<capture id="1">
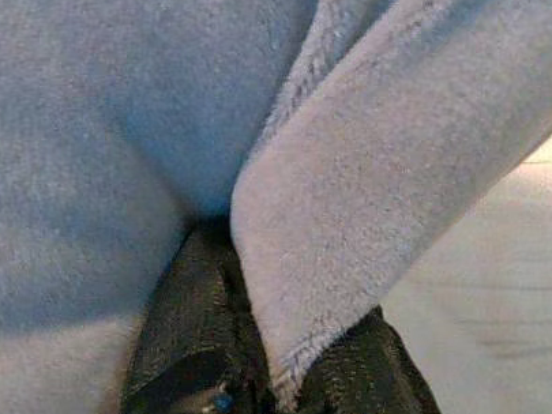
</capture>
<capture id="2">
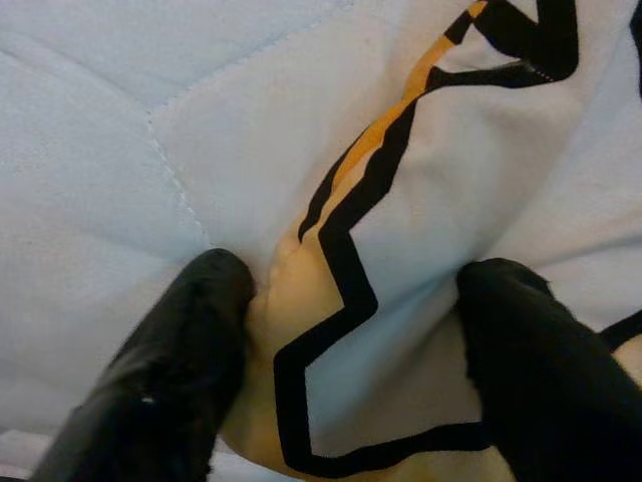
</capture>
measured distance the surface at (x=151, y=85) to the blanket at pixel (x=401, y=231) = 61 mm.
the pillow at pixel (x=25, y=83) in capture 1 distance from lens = 68 mm.
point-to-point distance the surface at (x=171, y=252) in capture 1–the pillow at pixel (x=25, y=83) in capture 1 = 32 mm.
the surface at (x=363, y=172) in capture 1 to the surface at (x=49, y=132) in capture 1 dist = 40 mm.
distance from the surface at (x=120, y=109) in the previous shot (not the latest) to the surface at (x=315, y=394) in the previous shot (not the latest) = 44 mm.
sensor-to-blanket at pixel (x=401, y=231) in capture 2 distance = 83 mm.
